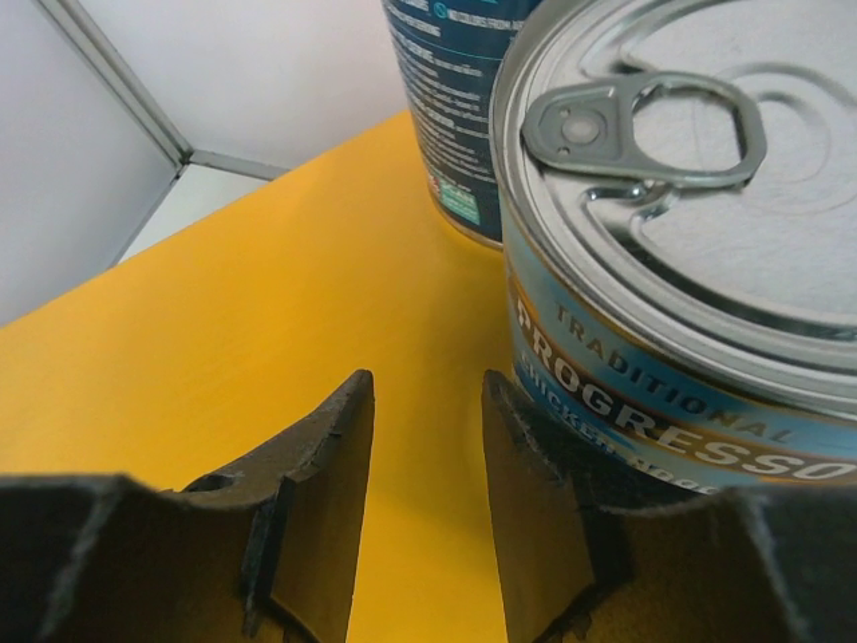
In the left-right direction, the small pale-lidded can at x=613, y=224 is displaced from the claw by 1.0 inches to the right.
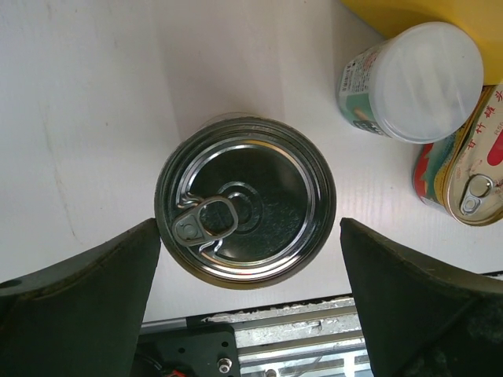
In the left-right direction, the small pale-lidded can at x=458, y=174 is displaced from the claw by 6.1 inches to the right.
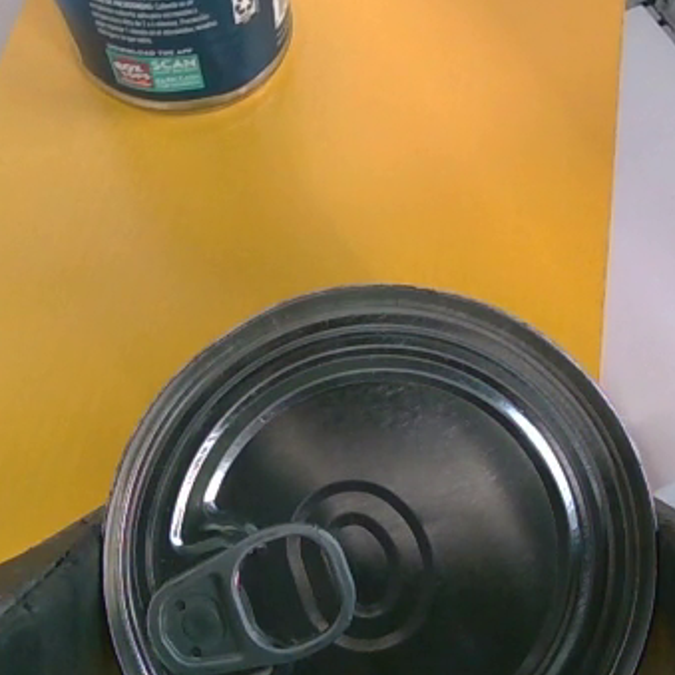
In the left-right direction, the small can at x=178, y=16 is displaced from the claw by 2.7 inches to the left.
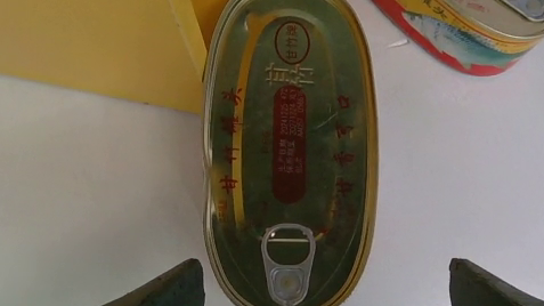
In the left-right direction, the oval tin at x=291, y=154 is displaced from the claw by 0.6 inches to the left.
